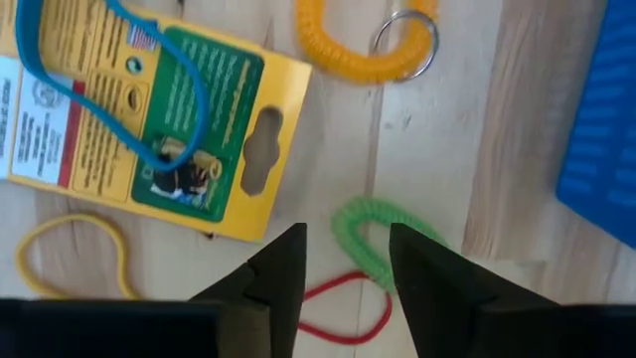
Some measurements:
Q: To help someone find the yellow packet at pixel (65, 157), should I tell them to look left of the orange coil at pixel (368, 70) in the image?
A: Yes.
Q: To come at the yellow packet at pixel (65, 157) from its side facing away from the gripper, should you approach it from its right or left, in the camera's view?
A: Left.
